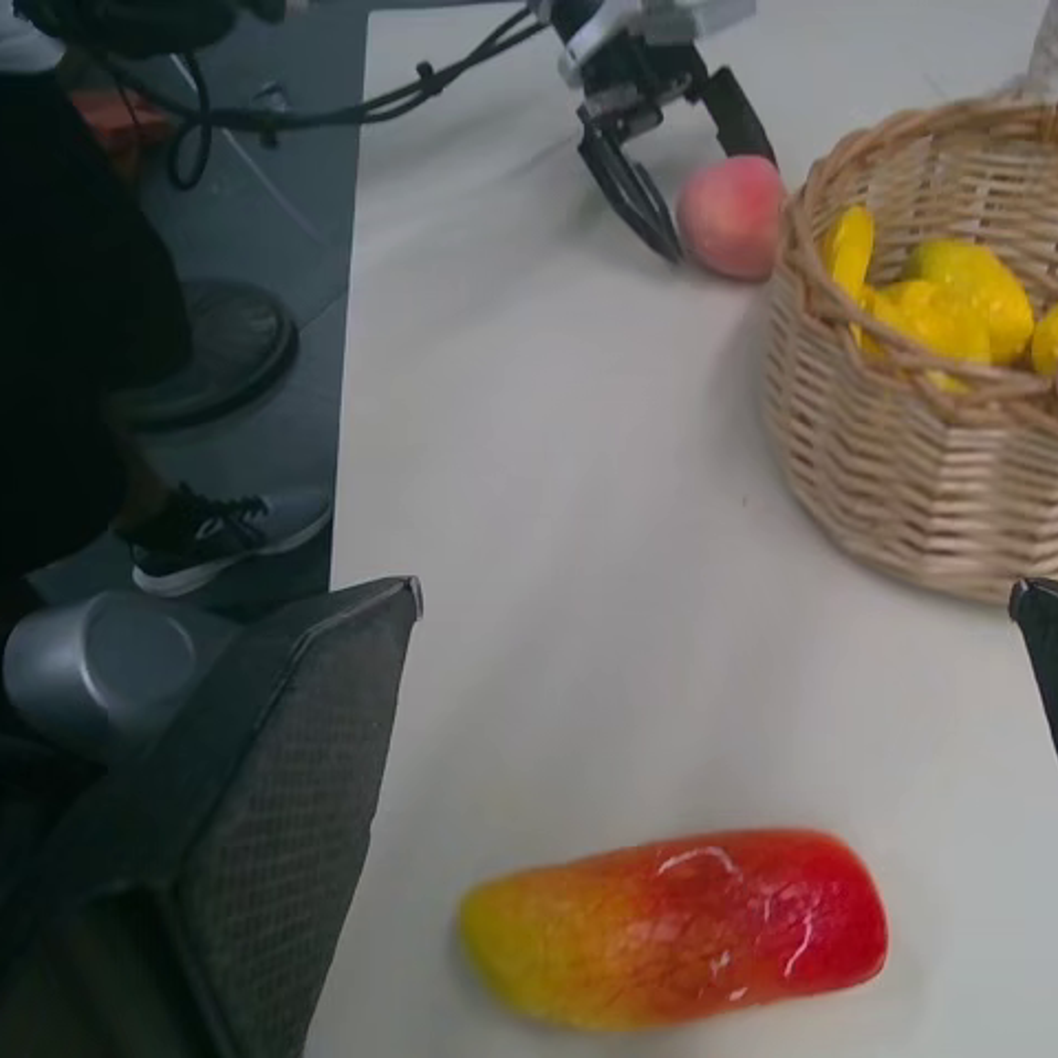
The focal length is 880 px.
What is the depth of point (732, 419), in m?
0.383
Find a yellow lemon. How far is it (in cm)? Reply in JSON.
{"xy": [920, 309], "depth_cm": 34.7}
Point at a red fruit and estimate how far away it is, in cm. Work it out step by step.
Position in the image: (708, 924)
Endpoints: (480, 970), (875, 891)
Size in pixels = √((875 - 480)² + (970 - 891)²) = 403 px
Actual size ≈ 10.6 cm
Depth = focal length · actual size / size in pixels = 880 · 10.6 / 403 = 23.1 cm
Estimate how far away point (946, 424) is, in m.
0.266
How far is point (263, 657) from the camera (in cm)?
7.1
